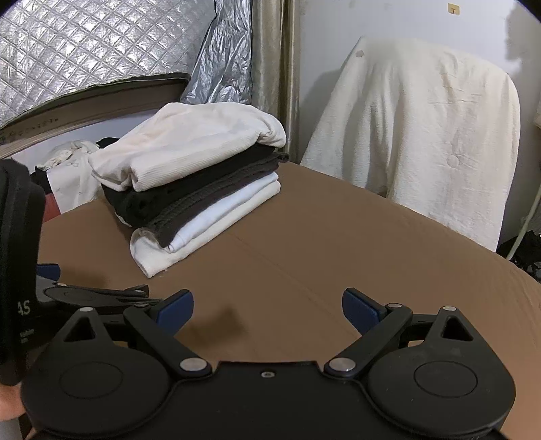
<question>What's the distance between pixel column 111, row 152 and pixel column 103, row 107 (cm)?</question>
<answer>Straight line: 55.9cm.</answer>
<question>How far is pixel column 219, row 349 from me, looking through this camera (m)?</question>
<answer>Roughly 0.285m.</answer>
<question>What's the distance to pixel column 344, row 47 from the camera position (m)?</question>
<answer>Around 1.011m.</answer>
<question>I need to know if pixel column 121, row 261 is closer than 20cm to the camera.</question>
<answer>Nope.</answer>
